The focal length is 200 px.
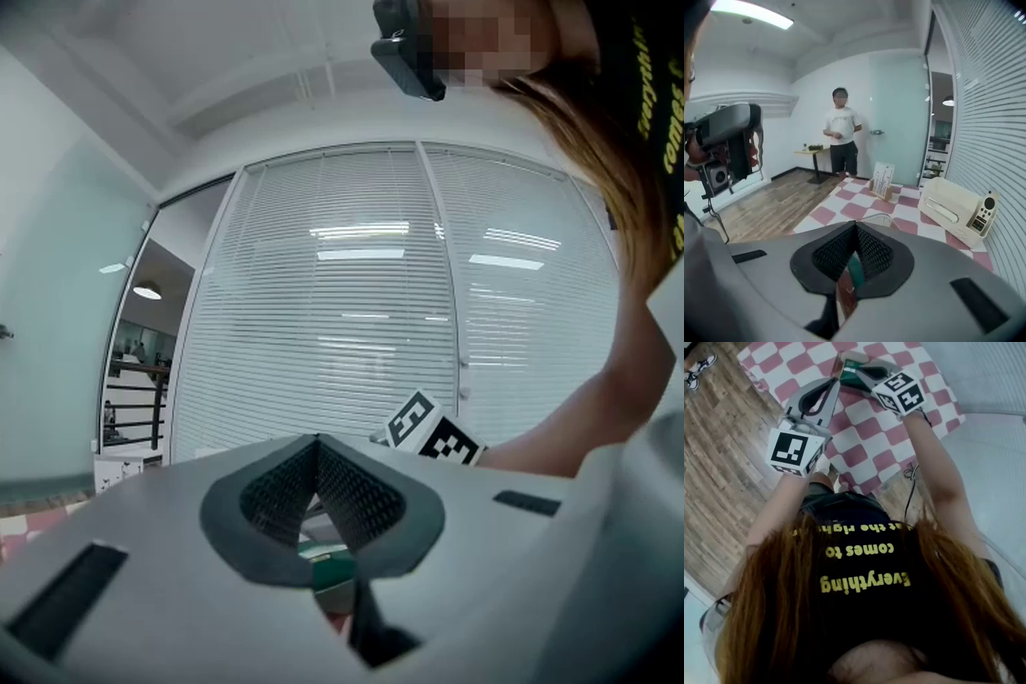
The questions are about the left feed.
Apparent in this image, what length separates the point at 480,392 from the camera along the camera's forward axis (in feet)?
1.947

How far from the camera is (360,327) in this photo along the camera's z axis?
68.1cm

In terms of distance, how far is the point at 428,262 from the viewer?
706 mm

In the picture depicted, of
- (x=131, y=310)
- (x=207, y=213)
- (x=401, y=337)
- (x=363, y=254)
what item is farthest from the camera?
(x=131, y=310)

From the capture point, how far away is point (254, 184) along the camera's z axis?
3.074ft

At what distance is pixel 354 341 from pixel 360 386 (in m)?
0.151

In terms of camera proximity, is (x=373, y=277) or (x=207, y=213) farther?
(x=207, y=213)

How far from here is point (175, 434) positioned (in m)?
0.663

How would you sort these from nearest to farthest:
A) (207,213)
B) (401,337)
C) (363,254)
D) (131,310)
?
(401,337) < (363,254) < (207,213) < (131,310)

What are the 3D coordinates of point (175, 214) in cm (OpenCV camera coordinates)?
(-136.2, -108.8, 117.5)

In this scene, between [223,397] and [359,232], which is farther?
[359,232]

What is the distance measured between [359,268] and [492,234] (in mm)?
595

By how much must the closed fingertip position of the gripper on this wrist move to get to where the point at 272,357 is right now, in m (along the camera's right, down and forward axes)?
(-0.239, 0.004, 0.581)

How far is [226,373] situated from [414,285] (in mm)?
776

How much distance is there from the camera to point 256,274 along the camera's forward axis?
0.779 m

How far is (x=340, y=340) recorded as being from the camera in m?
0.680

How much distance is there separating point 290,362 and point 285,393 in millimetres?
108

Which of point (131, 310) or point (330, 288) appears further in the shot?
point (131, 310)

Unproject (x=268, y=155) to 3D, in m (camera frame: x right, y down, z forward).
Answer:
(-0.424, -1.166, 0.923)

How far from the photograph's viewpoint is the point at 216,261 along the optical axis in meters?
0.821

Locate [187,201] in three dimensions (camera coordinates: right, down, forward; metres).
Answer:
(-1.179, -1.115, 1.111)

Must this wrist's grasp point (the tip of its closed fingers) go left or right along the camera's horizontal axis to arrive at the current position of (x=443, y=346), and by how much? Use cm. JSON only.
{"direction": "right", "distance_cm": 33.7}

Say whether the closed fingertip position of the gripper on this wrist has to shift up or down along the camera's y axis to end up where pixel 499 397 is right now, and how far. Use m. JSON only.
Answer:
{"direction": "down", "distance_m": 0.129}

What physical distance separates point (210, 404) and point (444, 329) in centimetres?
90.5

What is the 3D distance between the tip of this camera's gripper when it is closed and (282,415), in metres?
0.601

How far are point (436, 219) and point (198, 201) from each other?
164.1cm

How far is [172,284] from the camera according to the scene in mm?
2350
